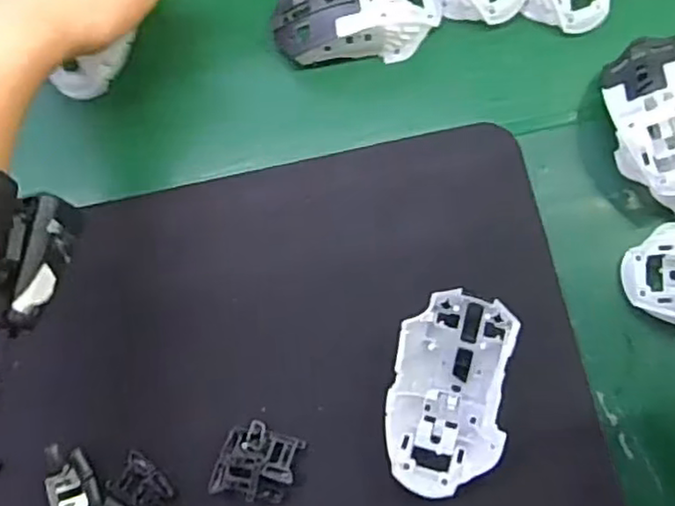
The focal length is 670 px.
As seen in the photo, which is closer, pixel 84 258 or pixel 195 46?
pixel 84 258

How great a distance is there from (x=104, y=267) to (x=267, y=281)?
0.330 feet

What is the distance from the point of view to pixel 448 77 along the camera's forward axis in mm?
471

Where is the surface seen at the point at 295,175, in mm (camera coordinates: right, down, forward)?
(-27, -53, 462)

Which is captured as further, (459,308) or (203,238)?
(203,238)

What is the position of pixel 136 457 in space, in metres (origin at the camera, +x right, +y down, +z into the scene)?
(-0.117, 0.122, 0.417)

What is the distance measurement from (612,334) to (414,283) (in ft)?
0.437

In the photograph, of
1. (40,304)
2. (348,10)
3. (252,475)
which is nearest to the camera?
(40,304)

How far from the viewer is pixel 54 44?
1.197 feet

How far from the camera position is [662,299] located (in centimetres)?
40.7

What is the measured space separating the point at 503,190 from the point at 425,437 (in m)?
0.168

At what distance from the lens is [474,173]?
446 mm

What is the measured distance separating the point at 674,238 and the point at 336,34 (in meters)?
0.260

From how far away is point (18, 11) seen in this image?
0.369 meters

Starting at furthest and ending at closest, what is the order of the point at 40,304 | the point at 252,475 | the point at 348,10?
the point at 348,10
the point at 252,475
the point at 40,304

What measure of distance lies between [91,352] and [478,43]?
32.9 cm

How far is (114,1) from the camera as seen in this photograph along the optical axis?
0.403 meters

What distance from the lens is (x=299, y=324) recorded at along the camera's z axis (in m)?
0.459

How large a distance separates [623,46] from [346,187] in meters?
0.220

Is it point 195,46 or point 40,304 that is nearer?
point 40,304

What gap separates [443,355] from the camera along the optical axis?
1.341ft

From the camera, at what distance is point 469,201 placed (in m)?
0.448

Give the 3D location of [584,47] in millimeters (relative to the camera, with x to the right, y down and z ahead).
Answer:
(177, -147, 463)
